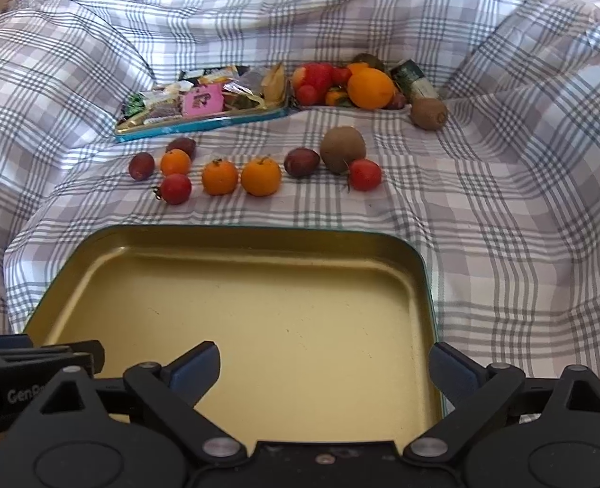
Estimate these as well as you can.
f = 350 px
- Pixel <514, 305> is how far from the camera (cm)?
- 27.8 centimetres
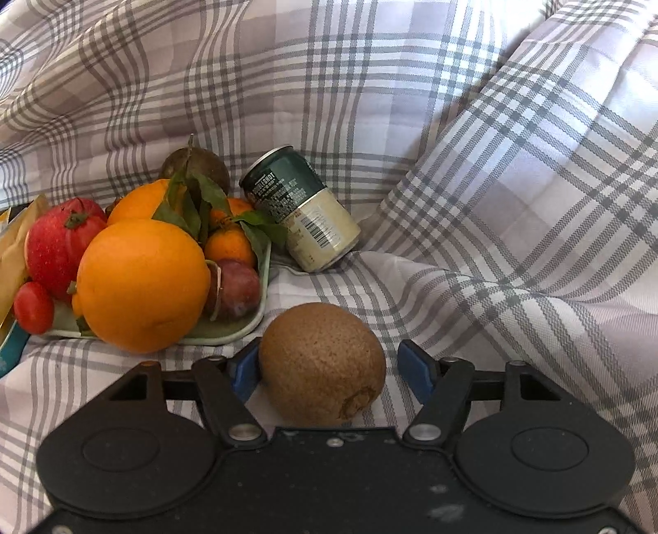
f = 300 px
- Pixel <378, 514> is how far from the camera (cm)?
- 3.6 centimetres
